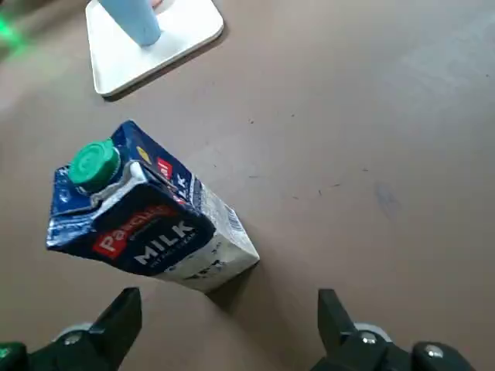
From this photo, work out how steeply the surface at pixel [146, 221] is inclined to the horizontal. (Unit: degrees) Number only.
88
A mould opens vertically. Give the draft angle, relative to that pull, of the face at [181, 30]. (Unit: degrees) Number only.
88
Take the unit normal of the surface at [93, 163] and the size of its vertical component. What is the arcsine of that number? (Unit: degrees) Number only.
87
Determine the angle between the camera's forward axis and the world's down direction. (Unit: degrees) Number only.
32
